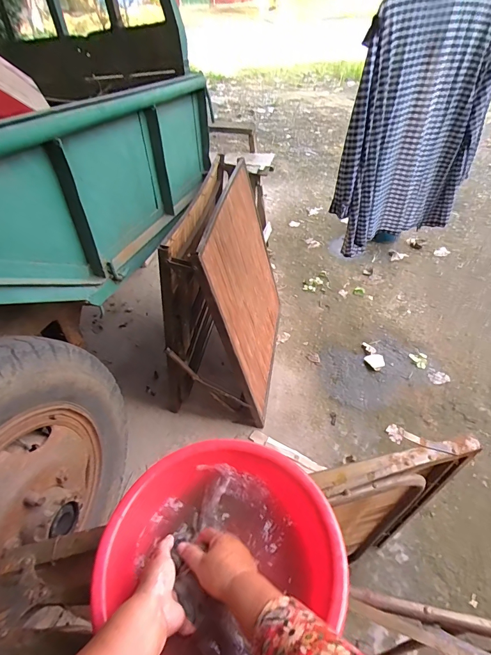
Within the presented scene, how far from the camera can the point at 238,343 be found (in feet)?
4.643

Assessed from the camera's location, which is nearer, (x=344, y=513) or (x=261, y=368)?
(x=344, y=513)

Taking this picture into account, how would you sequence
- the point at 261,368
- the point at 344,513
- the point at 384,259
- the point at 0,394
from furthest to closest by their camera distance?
1. the point at 384,259
2. the point at 261,368
3. the point at 344,513
4. the point at 0,394

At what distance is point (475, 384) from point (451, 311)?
0.597 meters

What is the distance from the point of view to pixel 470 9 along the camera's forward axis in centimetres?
85.7

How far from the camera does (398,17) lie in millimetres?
801

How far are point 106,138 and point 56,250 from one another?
1.280 feet

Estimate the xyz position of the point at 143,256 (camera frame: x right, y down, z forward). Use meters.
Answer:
(-0.369, -0.258, 1.293)

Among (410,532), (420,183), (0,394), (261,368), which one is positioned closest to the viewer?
(0,394)

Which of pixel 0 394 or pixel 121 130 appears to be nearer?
pixel 0 394

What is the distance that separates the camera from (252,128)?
2281 millimetres

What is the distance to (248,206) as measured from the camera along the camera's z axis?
1803 mm

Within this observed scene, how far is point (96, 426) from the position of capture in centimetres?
121.0

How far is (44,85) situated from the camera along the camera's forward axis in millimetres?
1545

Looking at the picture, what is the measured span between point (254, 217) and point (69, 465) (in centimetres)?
143.1

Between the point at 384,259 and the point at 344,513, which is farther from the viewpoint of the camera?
the point at 384,259

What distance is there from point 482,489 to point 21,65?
262.2 centimetres

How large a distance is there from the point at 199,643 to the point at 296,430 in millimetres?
1235

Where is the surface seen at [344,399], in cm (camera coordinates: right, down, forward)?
(49.6, 35.9, 178.5)

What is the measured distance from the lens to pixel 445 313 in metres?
2.228

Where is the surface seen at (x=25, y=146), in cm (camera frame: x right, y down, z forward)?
(-46.7, -38.3, 75.8)

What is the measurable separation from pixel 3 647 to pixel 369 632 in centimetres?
109.5

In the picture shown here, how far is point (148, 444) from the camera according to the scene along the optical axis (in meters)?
1.666
